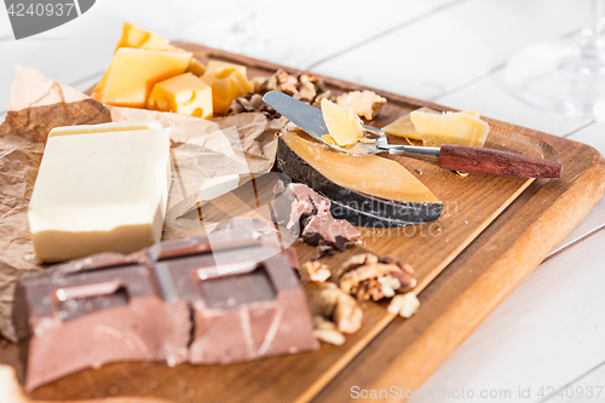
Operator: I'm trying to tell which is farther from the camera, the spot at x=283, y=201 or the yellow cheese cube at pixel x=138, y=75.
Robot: The yellow cheese cube at pixel x=138, y=75
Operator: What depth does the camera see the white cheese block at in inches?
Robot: 17 in
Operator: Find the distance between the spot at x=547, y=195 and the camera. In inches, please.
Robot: 19 in
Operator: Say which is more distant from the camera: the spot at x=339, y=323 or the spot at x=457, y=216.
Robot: The spot at x=457, y=216
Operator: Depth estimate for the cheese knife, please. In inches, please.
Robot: 19 in
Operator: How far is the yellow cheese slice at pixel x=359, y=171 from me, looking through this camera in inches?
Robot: 18 in
